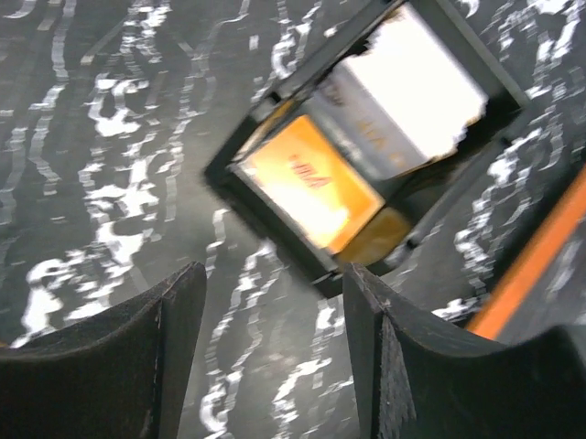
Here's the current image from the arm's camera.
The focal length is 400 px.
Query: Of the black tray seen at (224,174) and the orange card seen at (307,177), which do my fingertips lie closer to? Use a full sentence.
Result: Of the black tray seen at (224,174) and the orange card seen at (307,177), the one the claw is nearest to is the black tray.
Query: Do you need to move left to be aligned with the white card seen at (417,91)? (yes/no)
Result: No.
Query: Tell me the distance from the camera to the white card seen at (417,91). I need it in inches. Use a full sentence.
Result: Judging by eye, the white card seen at (417,91) is 10.0 in from the camera.
